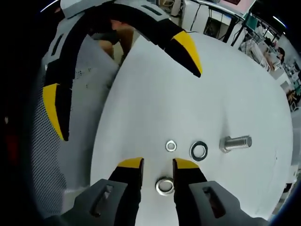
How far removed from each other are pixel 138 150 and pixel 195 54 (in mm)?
156

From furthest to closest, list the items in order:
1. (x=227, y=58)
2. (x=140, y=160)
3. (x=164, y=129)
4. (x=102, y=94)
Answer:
(x=227, y=58), (x=102, y=94), (x=164, y=129), (x=140, y=160)

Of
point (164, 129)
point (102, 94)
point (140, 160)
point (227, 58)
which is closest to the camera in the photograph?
point (140, 160)

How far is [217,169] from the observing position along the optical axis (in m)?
0.139

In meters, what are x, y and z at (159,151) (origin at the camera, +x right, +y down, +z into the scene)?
(0.009, 0.059, 0.155)

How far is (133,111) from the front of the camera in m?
0.177

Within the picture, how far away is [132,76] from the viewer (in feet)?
0.663

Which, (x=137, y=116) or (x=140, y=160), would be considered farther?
(x=137, y=116)

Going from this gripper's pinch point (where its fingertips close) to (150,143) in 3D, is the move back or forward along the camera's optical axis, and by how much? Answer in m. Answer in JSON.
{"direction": "forward", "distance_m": 0.034}

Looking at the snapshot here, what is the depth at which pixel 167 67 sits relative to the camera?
0.683 ft

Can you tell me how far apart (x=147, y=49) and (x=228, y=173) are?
1.173ft

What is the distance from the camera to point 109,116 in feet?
0.576

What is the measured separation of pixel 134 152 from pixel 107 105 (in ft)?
0.346

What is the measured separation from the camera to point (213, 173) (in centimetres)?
13.7

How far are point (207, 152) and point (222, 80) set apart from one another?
177mm

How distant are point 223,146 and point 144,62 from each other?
24.4 centimetres

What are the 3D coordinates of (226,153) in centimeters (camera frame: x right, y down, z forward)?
(14.2, 7.4, 14.6)

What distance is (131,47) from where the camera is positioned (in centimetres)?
23.9

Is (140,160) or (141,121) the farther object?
(141,121)

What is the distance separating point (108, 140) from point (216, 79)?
0.271m

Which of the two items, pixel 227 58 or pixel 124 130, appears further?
pixel 227 58

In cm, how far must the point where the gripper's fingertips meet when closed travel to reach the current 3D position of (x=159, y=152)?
3.0

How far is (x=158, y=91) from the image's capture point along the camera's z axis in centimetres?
18.8

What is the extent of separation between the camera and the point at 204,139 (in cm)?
15.8

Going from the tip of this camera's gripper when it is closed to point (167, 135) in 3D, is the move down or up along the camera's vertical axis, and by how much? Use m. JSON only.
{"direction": "up", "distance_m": 0.028}

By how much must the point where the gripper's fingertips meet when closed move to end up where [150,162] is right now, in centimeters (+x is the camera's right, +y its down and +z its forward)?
(-1.0, 1.5, 2.4)

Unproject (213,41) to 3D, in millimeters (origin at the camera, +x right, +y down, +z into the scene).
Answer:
(235, -288, 260)
